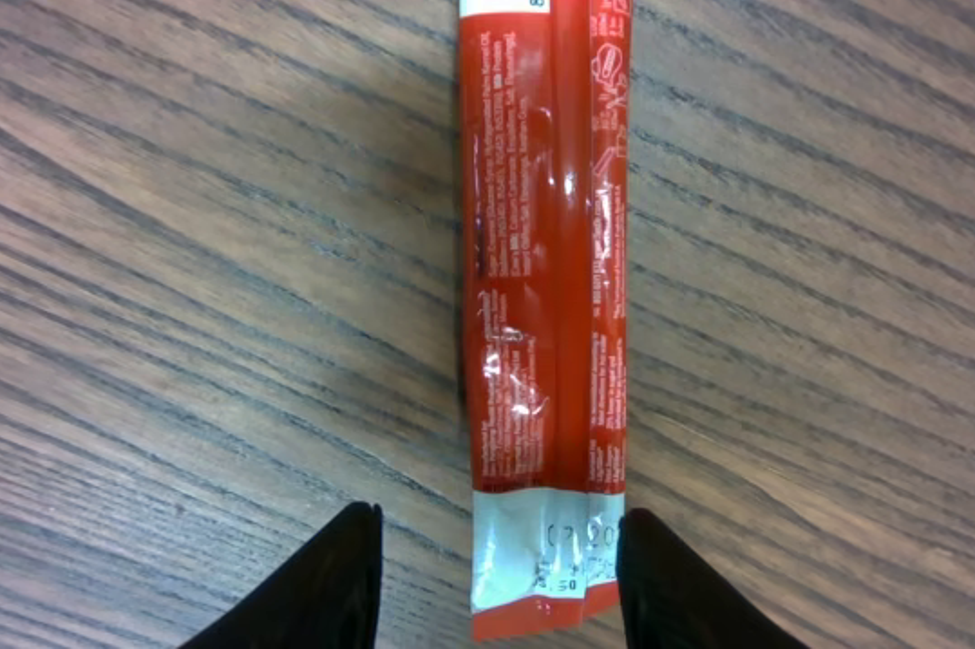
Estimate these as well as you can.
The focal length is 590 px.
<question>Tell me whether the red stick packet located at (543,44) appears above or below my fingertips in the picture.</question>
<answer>Above</answer>
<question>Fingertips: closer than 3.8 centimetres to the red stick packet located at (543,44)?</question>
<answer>No</answer>
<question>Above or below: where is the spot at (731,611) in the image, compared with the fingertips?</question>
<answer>Below</answer>
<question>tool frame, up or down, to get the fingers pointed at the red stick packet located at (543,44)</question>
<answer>Up</answer>
